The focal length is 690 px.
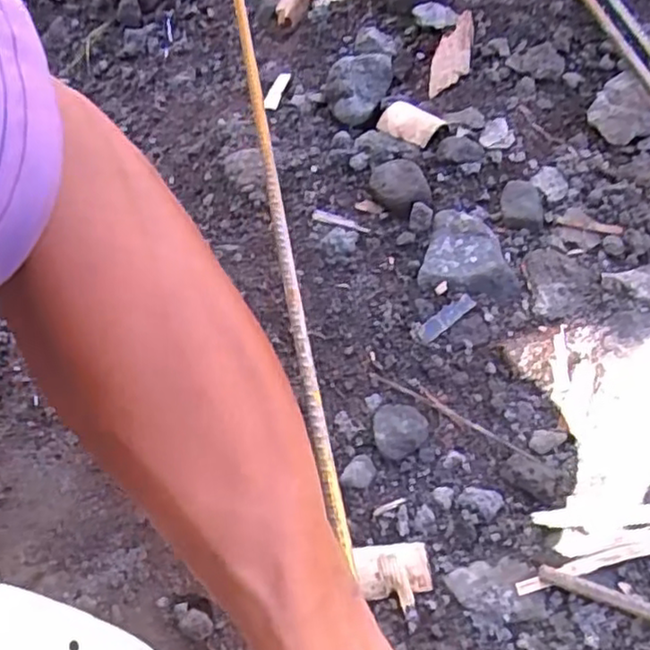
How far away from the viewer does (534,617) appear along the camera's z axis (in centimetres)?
45.2

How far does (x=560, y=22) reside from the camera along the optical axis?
2.361 ft

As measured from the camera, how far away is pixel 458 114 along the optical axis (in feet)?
2.269

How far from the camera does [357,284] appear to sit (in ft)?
1.986

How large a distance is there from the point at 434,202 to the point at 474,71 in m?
0.189

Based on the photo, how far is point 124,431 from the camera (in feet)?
0.748

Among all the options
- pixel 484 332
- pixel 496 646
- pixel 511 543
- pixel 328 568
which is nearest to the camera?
pixel 328 568

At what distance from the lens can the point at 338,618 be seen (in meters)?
0.259

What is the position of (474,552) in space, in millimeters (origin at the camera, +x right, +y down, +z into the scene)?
(105, 159, 485)

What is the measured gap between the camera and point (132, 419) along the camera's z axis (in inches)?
8.89

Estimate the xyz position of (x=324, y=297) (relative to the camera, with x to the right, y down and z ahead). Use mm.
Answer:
(0, -24, 602)

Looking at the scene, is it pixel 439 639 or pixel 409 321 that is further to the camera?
pixel 409 321

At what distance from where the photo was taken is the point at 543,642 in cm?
44.1

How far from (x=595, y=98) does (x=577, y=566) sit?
17.13 inches

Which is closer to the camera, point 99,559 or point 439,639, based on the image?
point 439,639

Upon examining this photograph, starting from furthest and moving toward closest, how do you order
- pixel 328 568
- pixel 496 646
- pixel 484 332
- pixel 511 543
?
pixel 484 332
pixel 511 543
pixel 496 646
pixel 328 568

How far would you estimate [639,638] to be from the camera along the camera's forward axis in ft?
1.449

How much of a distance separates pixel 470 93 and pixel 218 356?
1.876 ft

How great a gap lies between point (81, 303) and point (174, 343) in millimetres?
30

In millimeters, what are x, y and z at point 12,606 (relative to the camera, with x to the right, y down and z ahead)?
(-207, 186, 459)

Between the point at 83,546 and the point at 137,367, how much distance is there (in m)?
0.352

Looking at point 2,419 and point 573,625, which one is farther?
point 2,419

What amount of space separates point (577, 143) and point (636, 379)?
248 mm
